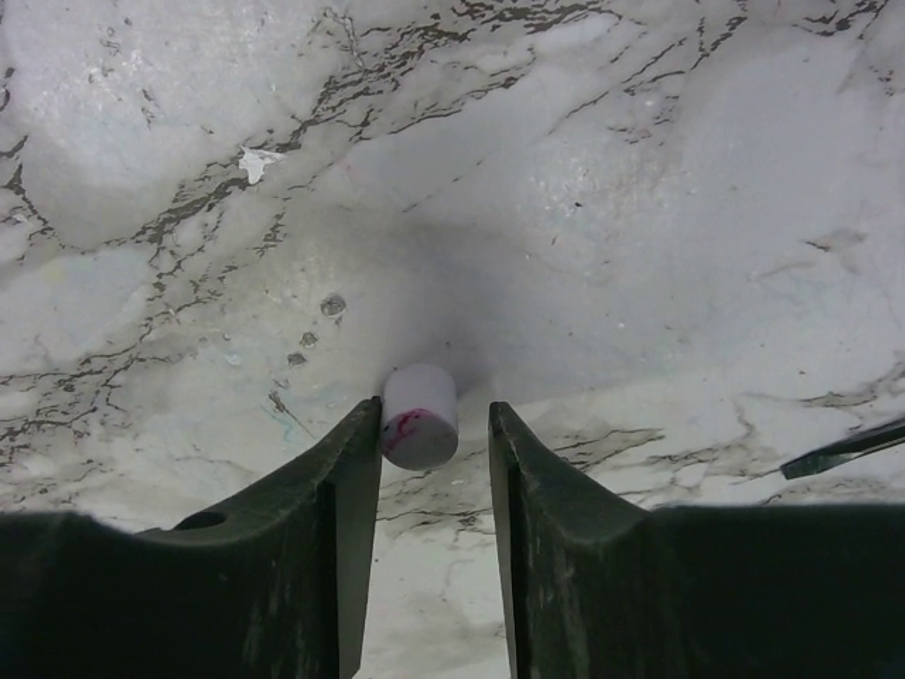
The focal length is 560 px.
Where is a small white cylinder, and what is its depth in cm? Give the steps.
Position in the image: (419, 437)
Edge pixels: (419, 364), (419, 470)
Size in the image = 470 - 364 = 106 px
True size: about 2.7 cm
Depth = focal length * true size / size in the image = 560 * 2.7 / 106 = 14.3 cm
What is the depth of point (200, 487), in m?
0.170
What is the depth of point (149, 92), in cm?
11.2
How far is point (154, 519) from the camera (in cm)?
17.7
